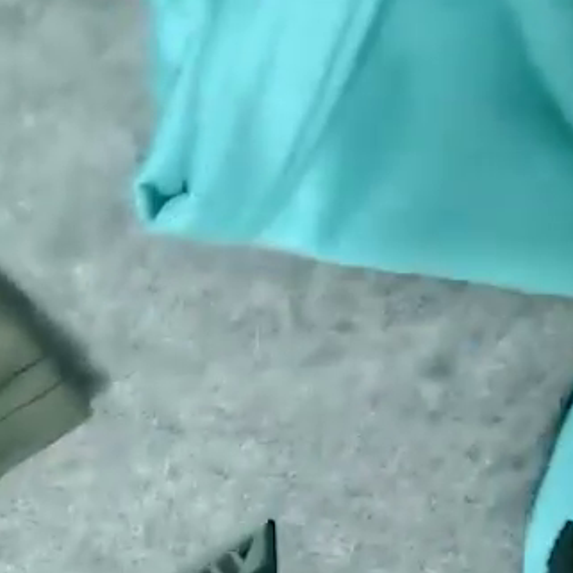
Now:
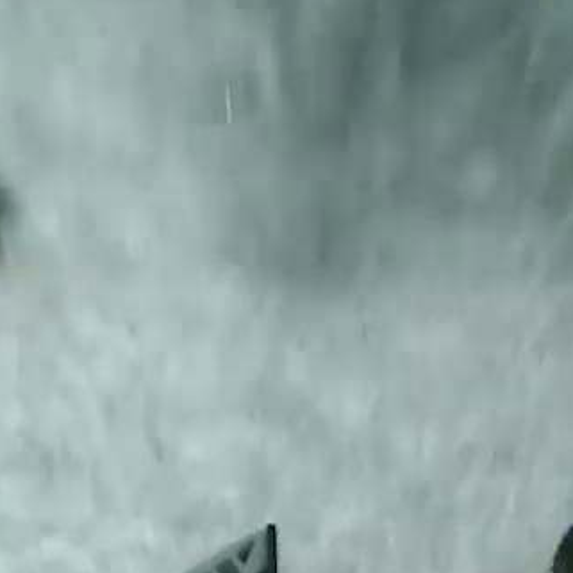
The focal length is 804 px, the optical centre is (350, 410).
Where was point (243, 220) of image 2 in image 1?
[264, 400]
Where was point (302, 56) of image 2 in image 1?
[313, 295]
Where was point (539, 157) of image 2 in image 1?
[485, 373]
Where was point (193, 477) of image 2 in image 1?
out of view
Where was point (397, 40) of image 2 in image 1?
[380, 289]
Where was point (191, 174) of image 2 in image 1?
[230, 366]
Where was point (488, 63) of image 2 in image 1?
[446, 307]
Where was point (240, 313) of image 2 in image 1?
[256, 465]
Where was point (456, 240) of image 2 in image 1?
[422, 425]
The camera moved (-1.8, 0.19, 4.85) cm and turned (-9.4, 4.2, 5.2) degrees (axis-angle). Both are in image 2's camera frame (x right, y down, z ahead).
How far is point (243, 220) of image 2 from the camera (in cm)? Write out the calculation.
Same point in image 1: (264, 400)
Lens distortion: small
With the camera's turn undone = (264, 400) rotated by (9.4, -4.2, -5.2) degrees = (195, 277)
Shift in y = 277 − 220 = 57 px
Pixels from centre = 277 − 410 = -133 px
Depth = (focal length × move down − pixels from centre × move ahead) ÷ shift = (804 × 0.19 − (-133) × 4.85) ÷ 57 = (152.76 − (-645.05)) ÷ 57 = 797.81 ÷ 57 = 14.0 cm
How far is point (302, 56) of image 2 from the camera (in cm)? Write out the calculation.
Same point in image 1: (313, 295)
Lens distortion: small
With the camera's turn undone = (313, 295) rotated by (9.4, -4.2, -5.2) degrees = (234, 162)
Shift in y = 162 − 56 = 106 px
Pixels from centre = 162 − 410 = -248 px
Depth = (focal length × move down − pixels from centre × move ahead) ÷ shift = (804 × 0.19 − (-248) × 4.85) ÷ 106 = (152.76 − (-1202.8)) ÷ 106 = 1355.56 ÷ 106 = 12.8 cm
